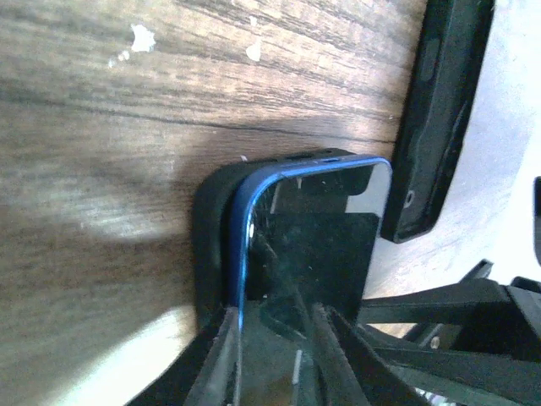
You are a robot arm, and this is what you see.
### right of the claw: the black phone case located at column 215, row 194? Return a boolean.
False

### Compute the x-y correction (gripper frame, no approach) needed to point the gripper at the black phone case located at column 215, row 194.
Left 0.6 in, up 1.5 in

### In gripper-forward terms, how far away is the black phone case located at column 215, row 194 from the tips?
0.4 in

